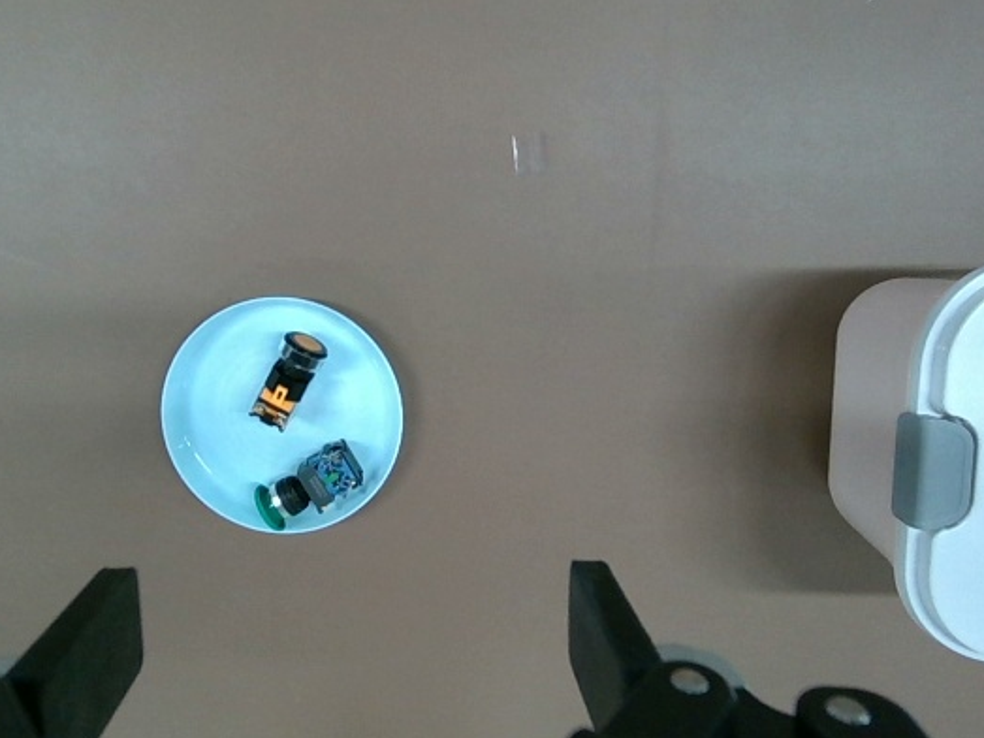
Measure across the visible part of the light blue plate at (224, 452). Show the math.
Physical span ≈ 18.5 cm
Edge pixels: (162, 416), (401, 416)
Span in pixels = 401 - 162 = 239 px
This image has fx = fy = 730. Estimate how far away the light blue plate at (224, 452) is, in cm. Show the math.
Distance = focal length * physical span / span in pixels = 730 * 18.5 / 239 = 56.5 cm
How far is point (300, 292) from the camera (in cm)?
56.0
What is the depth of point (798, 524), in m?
0.56
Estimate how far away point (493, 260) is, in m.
0.55
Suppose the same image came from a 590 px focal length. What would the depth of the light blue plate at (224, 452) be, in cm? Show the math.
Distance = focal length * physical span / span in pixels = 590 * 18.5 / 239 = 45.7 cm
